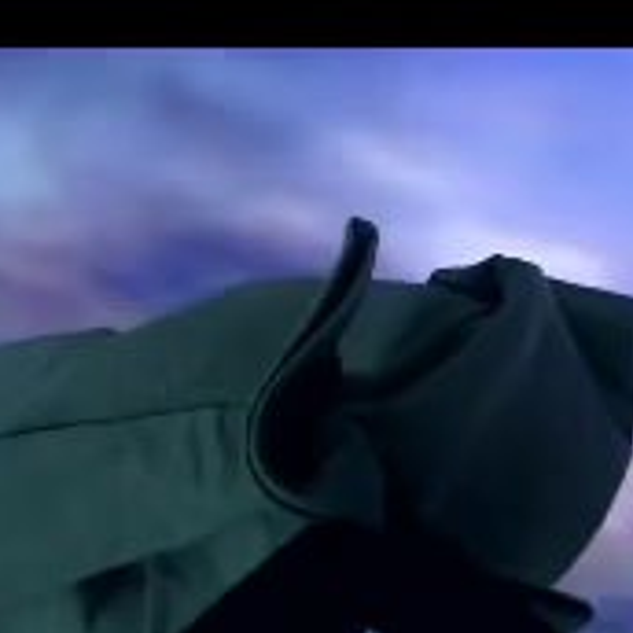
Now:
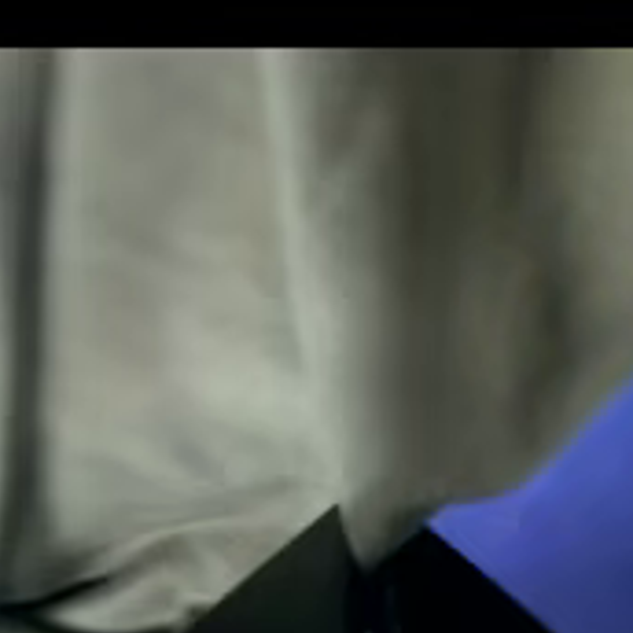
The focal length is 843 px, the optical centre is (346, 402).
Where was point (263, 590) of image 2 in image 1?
on the gripper
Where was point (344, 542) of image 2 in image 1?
on the gripper
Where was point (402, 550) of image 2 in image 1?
on the gripper
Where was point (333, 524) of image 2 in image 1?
on the gripper
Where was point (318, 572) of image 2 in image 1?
on the gripper
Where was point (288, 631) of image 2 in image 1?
on the gripper
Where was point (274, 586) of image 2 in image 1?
on the gripper
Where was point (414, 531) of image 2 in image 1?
on the gripper
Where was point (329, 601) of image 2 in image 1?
on the gripper
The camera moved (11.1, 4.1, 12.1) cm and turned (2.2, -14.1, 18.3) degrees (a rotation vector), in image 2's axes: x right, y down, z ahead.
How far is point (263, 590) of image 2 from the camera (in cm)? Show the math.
In image 1: it moves with the camera, so can't triangulate
Estimated depth ≈ 12.0 cm
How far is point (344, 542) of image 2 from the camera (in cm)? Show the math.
In image 1: it moves with the camera, so can't triangulate
Estimated depth ≈ 13.9 cm
